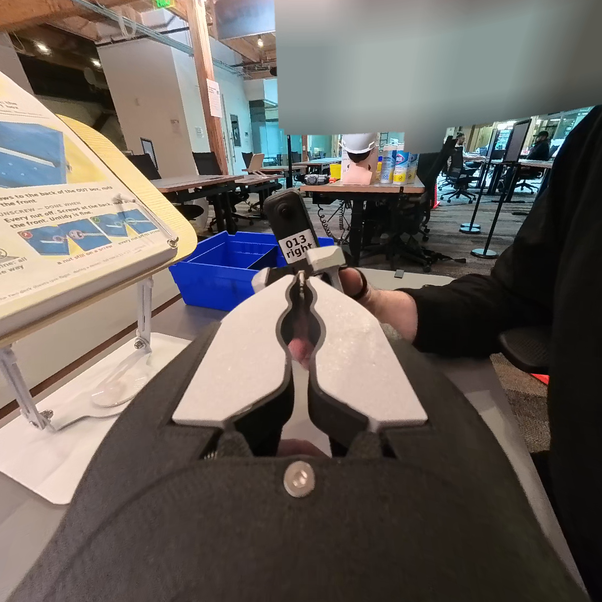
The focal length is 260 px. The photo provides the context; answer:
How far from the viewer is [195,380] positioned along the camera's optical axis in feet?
0.238

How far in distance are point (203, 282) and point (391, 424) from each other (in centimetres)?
47.4

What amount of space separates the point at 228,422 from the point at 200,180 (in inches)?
110.86

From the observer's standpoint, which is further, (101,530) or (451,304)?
(451,304)

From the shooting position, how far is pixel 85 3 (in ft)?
11.384

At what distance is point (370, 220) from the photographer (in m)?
2.212

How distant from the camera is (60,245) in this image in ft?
0.819

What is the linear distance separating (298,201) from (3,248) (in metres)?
0.265

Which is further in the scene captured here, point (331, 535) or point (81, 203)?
point (81, 203)

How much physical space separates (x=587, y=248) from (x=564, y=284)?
3.4 centimetres

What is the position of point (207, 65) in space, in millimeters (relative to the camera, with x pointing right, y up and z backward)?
(-1325, 3336, -3620)

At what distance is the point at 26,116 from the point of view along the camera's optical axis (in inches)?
11.62

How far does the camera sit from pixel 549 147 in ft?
15.439

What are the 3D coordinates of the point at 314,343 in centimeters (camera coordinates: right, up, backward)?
(0.5, -1.7, -10.2)

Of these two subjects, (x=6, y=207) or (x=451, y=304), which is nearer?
(x=6, y=207)

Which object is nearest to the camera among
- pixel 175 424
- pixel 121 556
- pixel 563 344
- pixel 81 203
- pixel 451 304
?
pixel 121 556

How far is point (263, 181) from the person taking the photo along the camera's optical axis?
132.42 inches

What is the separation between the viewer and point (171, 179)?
2.644m

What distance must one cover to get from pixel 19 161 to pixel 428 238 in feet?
11.724

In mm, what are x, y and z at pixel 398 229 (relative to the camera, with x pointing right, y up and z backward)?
(795, 592, -2103)

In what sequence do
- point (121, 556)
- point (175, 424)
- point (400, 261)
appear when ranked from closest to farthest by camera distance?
point (121, 556) < point (175, 424) < point (400, 261)

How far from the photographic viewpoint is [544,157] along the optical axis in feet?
15.519

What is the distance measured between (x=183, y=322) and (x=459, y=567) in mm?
507
